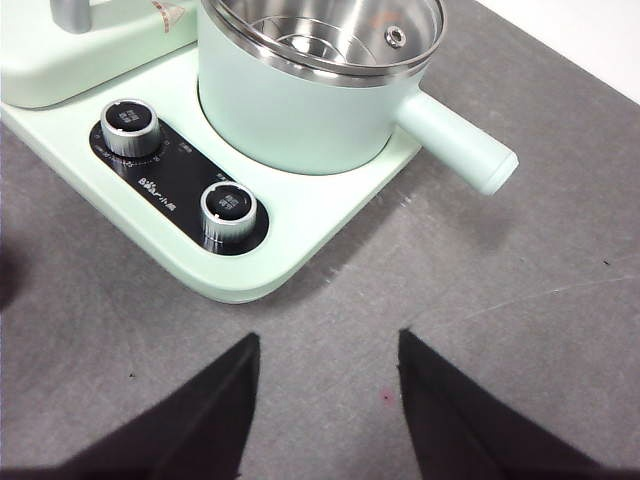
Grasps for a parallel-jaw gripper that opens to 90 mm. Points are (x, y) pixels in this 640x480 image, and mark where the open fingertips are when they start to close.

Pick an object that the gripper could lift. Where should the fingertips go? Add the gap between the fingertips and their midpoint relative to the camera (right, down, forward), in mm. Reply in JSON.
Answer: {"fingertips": [[182, 211], [270, 224]], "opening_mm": 53, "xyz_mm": [-62, -13, 279]}

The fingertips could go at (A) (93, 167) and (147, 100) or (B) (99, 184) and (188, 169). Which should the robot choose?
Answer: A

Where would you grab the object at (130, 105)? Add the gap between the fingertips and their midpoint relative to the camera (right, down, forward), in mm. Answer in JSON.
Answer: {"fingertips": [[88, 144], [170, 125]], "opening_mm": 51, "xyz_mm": [-127, -67, 293]}

